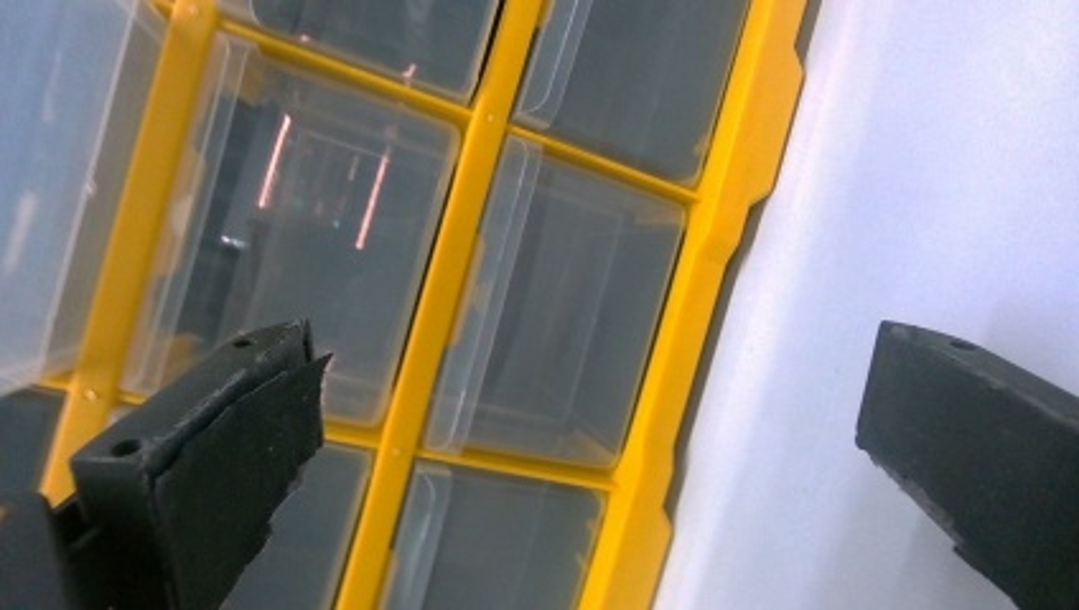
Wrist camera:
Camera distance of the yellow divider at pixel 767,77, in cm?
~21.2 cm
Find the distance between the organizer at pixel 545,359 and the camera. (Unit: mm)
~214 mm
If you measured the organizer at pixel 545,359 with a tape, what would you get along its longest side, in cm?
~11.1 cm
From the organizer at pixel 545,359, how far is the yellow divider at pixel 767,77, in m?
~0.139 m
